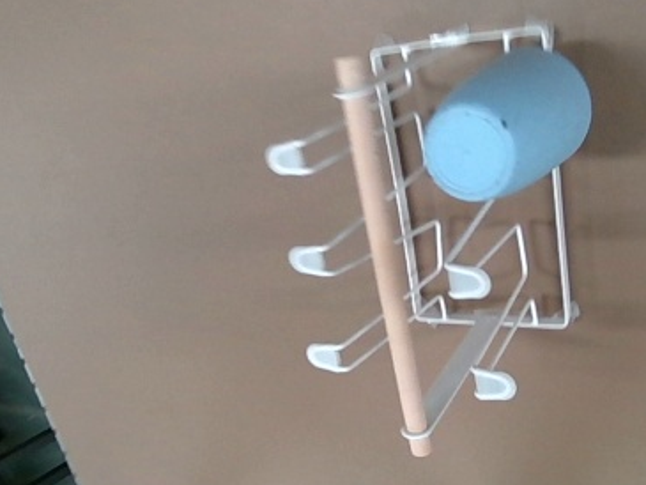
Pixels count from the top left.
Question: Could you estimate how far the spot at <62, 229> is from the camera? No need to be exact. Use a full sentence.
Answer: From the lens, the spot at <62, 229> is about 31 inches away.

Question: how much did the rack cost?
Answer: can't tell from a photo

Question: i need the depth for the spot at <282, 85>
No need to be exact. Use a full sentence.
Answer: From the lens, the spot at <282, 85> is about 23 inches away.

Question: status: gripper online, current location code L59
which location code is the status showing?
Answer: the location code is L59.

Question: The cup holder at <563, 257> is how far from the spot at <530, 328>? No need to be exact. Use a full sentence.
Answer: As the crow flies, the spot at <530, 328> to the cup holder at <563, 257> is 3 inches.

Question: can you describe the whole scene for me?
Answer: a white wire rack with a light wooden rod stands on a plain brown surface, and a blue cup is hanging upside down on one of its prongs. the other prongs with white tips look empty. there's a dark greenish area in the lower left corner.

Question: what is distance of the cup holder at <563, 257> to the camera
No need to be exact. Use a full sentence.
Answer: The depth of the cup holder at <563, 257> is 20 inches.

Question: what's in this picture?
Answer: a white wire rack with a wooden rod and white-tipped prongs sits on a brown surface, with a blue cup hung on it.

